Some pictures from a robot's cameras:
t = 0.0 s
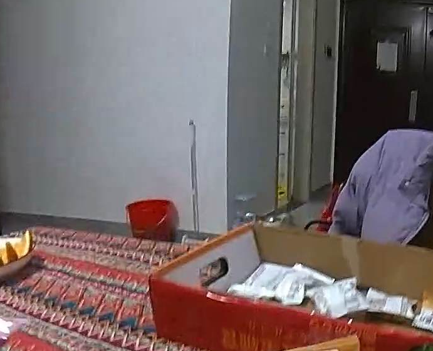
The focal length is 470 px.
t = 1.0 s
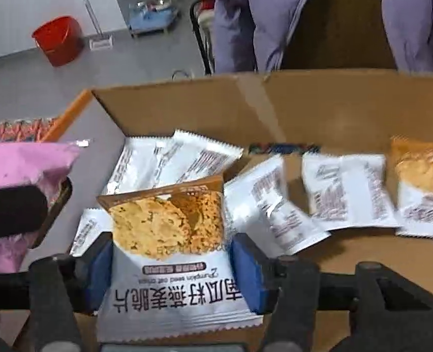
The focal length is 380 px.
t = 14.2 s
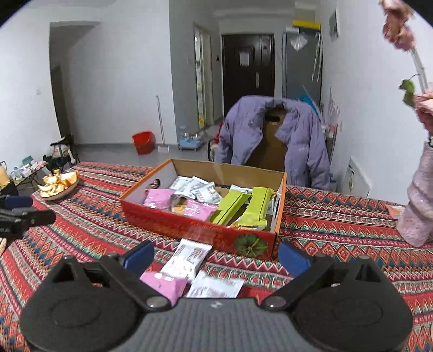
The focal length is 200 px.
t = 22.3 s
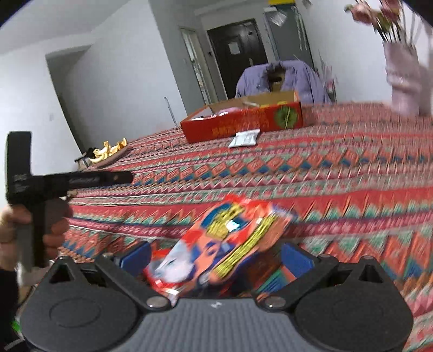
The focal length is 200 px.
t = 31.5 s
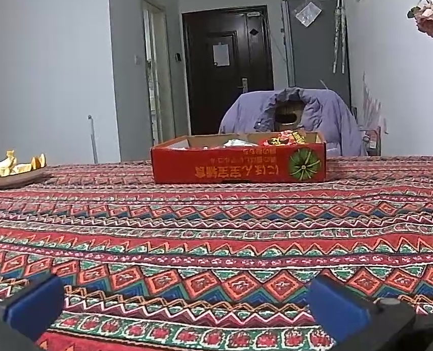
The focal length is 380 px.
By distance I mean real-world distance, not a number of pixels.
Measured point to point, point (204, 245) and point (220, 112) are 4.85 m apart.
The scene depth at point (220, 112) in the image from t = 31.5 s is 5.16 m.
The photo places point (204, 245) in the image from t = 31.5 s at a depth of 0.40 m.
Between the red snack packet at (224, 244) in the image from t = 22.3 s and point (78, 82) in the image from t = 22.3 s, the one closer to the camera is the red snack packet at (224, 244) in the image from t = 22.3 s.
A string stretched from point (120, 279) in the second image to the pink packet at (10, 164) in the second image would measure 0.07 m.
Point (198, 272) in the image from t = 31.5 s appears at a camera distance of 0.34 m.
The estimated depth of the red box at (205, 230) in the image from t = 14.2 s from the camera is 0.34 m.
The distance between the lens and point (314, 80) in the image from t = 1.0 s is 0.26 m.
